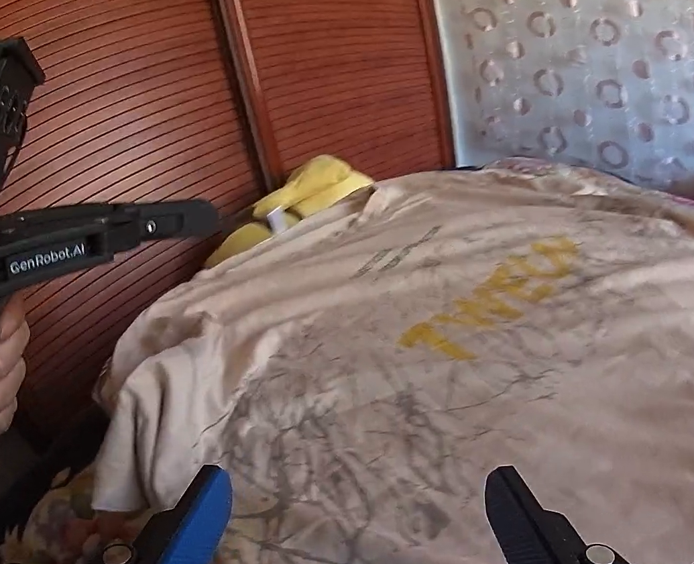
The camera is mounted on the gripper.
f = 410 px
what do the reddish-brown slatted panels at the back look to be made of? Wood
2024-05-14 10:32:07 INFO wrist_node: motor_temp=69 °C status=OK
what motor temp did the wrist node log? 69 °C
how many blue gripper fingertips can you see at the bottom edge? There is one blue fingertip.
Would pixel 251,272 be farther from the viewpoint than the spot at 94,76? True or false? False
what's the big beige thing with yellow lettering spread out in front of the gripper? A T-shirt
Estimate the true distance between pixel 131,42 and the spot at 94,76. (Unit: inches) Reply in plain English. 4.1 inches
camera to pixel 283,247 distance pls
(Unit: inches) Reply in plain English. I'd say 17.9 inches.
